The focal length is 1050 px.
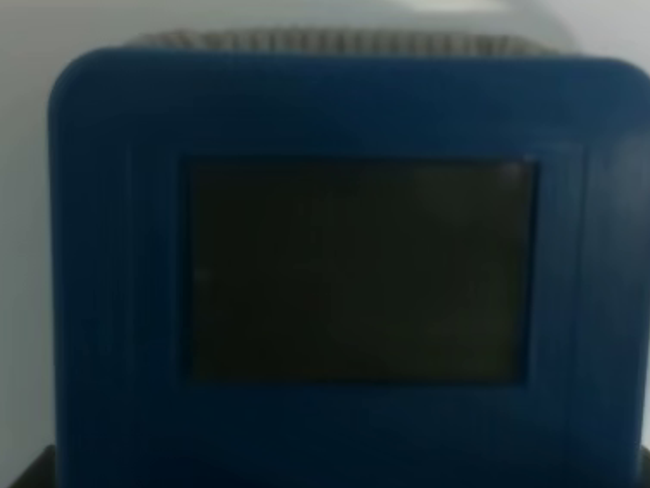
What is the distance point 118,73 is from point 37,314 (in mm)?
58

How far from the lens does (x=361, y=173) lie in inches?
3.99

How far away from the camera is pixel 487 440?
104mm

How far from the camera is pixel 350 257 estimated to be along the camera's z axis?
0.334 feet

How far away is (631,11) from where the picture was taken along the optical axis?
0.475 feet

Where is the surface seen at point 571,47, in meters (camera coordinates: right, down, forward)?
(0.033, -0.027, 0.145)

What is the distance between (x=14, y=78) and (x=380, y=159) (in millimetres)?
65

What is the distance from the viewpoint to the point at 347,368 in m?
0.103

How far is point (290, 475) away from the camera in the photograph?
10.3 cm

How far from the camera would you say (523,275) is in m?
0.103

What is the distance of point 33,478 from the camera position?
11.6 centimetres

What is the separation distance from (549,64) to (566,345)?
27mm

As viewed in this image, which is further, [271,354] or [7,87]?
[7,87]

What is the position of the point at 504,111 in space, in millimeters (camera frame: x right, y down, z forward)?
(17, -13, 101)

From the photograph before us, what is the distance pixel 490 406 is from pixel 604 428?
1.2cm

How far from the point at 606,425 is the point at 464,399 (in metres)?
0.014

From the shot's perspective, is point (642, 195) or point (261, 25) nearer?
point (642, 195)

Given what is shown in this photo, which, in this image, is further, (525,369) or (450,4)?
(450,4)

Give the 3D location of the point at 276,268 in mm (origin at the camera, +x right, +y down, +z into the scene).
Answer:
(-5, 2, 101)

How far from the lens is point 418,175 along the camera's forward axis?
102 mm
